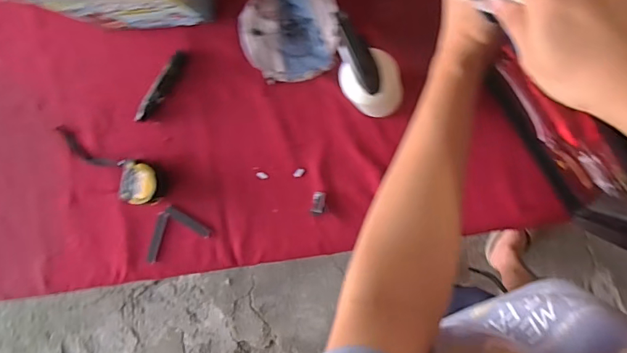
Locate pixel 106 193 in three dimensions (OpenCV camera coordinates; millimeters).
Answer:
(-348, 29, 770)

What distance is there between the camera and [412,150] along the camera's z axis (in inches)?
14.82

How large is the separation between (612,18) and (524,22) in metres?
0.053

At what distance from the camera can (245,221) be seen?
71.7 cm

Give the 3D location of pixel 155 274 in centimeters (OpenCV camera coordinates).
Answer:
(-26.3, 16.3, 76.1)

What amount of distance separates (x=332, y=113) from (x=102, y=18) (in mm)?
372

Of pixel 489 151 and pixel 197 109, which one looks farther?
pixel 197 109

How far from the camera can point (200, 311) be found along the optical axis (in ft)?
5.003

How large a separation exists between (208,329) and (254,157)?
3.296ft

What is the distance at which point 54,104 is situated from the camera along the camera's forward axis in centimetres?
79.2

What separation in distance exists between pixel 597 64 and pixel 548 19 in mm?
42

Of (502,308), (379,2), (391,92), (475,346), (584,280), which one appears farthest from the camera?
(584,280)

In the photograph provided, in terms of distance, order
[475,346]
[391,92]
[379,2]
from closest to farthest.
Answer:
[475,346] < [391,92] < [379,2]

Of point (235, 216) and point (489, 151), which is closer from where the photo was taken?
point (489, 151)

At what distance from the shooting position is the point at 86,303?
1620 mm

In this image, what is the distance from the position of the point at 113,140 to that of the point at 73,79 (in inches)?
5.04

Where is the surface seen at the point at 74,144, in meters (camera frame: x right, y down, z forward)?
(-0.409, -0.055, 0.787)

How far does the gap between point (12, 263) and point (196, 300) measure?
0.776 m

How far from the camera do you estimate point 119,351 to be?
1598 millimetres

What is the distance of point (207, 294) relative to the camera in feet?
4.953

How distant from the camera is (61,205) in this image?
79.1 centimetres

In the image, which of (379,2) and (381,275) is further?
(379,2)

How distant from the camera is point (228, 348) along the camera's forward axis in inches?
59.34
